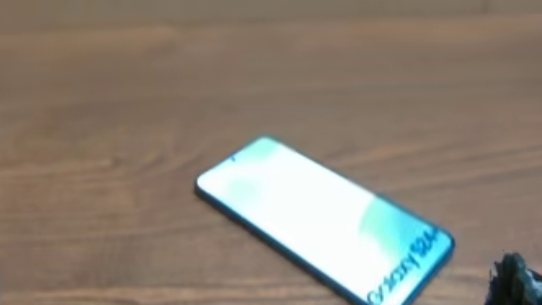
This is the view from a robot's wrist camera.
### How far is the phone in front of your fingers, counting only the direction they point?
About 17.3 centimetres, forward only.

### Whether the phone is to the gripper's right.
Yes.

